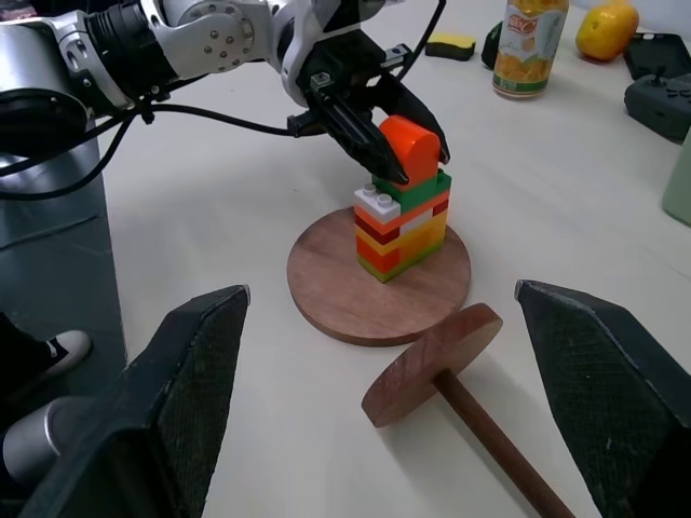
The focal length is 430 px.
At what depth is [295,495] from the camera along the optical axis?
22.8 centimetres

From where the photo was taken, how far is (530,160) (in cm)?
42.9

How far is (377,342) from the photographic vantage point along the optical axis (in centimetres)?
28.7

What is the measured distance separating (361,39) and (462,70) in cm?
36.5

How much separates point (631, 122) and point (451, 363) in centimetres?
41.3

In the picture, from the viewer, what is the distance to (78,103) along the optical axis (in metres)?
0.276

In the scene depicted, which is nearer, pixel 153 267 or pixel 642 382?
pixel 642 382

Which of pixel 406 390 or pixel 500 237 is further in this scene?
pixel 500 237

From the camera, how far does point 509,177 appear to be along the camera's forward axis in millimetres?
410

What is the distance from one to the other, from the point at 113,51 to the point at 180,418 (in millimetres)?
292

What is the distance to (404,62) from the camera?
0.915 ft

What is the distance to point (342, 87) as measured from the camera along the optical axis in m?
0.260

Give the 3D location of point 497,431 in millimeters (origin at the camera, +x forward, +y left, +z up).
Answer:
(225, -83, -91)

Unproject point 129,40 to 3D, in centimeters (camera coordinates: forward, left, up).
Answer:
(27.3, 13.7, 14.3)

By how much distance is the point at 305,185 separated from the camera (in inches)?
16.38

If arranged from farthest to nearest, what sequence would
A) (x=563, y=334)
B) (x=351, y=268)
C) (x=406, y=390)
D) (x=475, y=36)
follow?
(x=475, y=36), (x=351, y=268), (x=406, y=390), (x=563, y=334)

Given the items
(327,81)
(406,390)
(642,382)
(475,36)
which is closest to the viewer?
(642,382)

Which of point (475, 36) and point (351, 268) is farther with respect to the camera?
point (475, 36)

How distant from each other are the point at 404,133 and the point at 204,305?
205 mm

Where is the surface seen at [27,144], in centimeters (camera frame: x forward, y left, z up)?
(27.1, 20.2, 7.5)

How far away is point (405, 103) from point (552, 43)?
30.7 cm

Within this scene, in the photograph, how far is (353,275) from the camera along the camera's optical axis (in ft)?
1.053

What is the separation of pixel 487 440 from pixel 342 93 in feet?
0.709
